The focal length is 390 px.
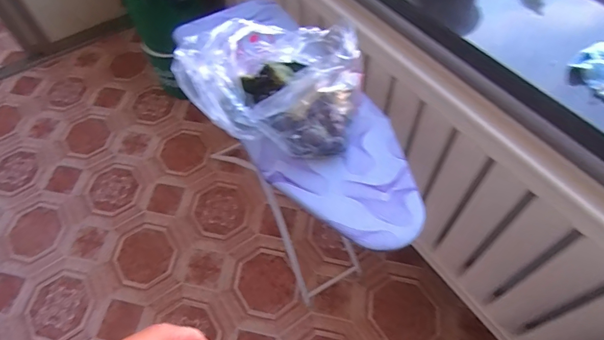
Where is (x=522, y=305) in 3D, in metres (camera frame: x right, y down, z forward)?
(0.530, 0.327, 0.935)

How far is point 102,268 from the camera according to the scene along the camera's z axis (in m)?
1.353

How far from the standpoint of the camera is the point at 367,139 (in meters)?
0.805

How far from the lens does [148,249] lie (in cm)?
138.2

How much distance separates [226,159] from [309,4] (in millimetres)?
697

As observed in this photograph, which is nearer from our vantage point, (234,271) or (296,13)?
(296,13)

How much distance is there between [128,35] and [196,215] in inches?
41.69

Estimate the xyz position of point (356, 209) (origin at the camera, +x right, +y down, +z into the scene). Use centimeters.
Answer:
(9.9, 7.3, 71.2)

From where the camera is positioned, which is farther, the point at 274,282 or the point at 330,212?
the point at 274,282

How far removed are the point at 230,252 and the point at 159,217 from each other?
1.061 feet

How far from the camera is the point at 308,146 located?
75.0 cm

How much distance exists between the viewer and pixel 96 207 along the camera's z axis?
4.872ft

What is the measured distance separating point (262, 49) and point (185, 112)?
104.1 cm

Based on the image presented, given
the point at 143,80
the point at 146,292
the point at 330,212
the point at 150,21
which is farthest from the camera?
the point at 143,80

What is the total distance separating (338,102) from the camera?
739mm

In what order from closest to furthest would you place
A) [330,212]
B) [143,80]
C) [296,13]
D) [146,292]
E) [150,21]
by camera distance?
[330,212] < [296,13] < [146,292] < [150,21] < [143,80]

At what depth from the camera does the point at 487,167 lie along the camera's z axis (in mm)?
810

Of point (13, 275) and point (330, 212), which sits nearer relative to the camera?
point (330, 212)

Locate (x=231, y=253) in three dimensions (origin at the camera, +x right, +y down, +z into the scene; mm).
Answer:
(-255, 301, 1379)

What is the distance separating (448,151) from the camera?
885mm

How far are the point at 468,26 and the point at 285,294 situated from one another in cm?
95.3

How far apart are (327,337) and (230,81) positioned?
0.861 metres

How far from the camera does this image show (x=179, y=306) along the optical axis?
1260 mm
